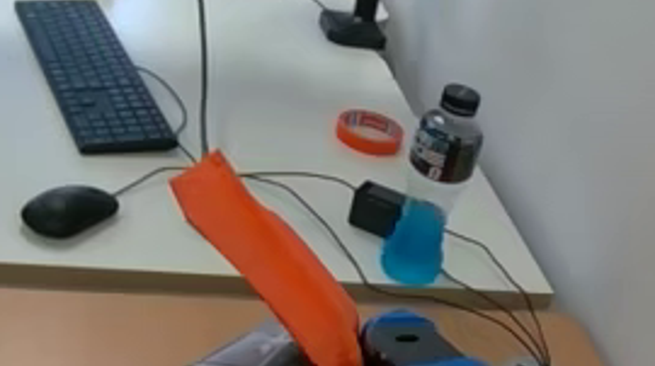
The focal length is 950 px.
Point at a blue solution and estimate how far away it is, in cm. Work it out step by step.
Location: (416, 248)
Opposite edges: (406, 285), (426, 203)
Size in the image = √((426 - 406)² + (285 - 203)²) = 84 px
Physical size ≈ 9.4 cm
Depth = focal length · physical size / size in the image = 950 · 9.4 / 84 = 106.3 cm
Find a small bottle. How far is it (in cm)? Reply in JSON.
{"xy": [447, 144], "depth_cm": 94.3}
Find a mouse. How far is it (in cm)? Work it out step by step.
Location: (59, 212)
Opposite edges: (29, 229), (105, 191)
Size in the image = √((105 - 29)² + (229 - 191)²) = 85 px
Physical size ≈ 8.8 cm
Depth = focal length · physical size / size in the image = 950 · 8.8 / 85 = 98.4 cm
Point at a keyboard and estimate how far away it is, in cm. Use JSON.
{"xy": [107, 107], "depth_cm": 112.9}
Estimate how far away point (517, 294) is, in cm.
108.5
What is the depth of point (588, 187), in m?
1.095
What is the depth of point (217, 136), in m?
1.169
